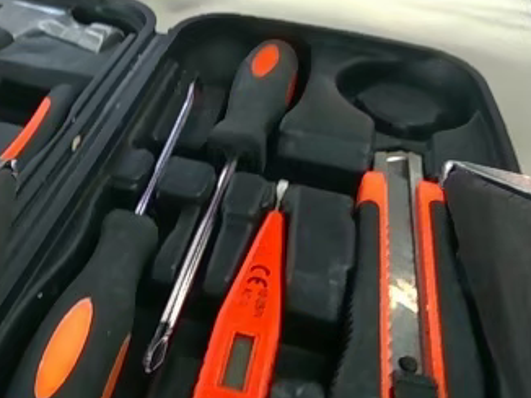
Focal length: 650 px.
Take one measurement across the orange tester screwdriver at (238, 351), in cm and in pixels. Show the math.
Real size ≈ 1.7 cm
Opposite edges: (210, 344), (274, 361)
Apparent size = √((274 - 210)² + (361 - 344)²) = 66 px
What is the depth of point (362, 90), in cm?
28.4
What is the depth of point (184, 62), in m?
0.29
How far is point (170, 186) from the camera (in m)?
0.22
